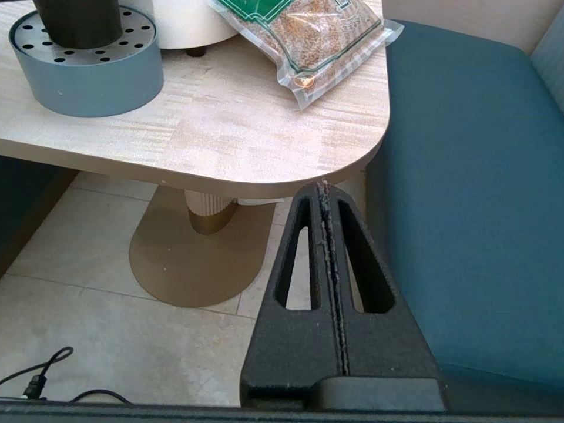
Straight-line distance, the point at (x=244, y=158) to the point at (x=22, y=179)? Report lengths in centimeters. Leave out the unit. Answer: 89.9
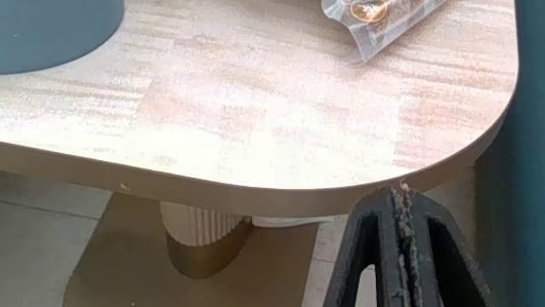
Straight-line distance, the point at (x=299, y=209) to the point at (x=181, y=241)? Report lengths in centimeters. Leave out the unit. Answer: 81.4
